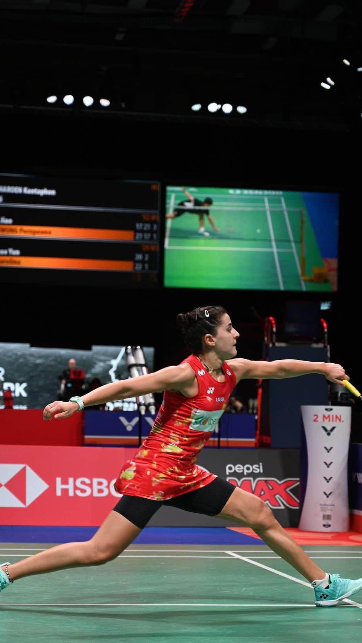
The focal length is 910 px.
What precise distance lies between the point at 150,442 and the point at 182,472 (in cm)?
24

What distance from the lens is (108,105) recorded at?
1756 centimetres

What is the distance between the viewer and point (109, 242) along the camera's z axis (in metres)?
17.0

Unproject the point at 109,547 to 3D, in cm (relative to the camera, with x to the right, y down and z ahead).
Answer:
(-37, 116, 467)

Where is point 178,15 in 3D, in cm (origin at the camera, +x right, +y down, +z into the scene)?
(-3, -477, 1407)

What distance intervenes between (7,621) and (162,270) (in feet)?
43.6

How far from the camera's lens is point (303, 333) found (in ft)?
42.6

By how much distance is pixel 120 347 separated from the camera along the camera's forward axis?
1966cm

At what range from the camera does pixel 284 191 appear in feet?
58.9

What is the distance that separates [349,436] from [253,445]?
17.6 feet

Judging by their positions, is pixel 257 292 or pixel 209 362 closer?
pixel 209 362

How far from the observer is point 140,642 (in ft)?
14.0

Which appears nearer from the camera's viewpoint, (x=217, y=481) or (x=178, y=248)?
(x=217, y=481)

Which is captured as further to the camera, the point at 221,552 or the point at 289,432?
the point at 289,432

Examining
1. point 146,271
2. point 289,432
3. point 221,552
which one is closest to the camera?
point 221,552

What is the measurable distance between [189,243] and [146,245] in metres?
0.97

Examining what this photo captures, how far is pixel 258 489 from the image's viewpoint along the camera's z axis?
988 cm

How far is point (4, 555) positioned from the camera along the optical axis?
714 cm

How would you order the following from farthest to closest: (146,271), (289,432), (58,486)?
1. (146,271)
2. (289,432)
3. (58,486)

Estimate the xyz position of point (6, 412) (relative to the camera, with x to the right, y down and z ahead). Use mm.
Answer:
(-2268, 1188, 11817)

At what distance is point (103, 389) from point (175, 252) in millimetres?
13253

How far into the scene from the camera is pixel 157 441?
4.88m

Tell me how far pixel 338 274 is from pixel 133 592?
13759 mm
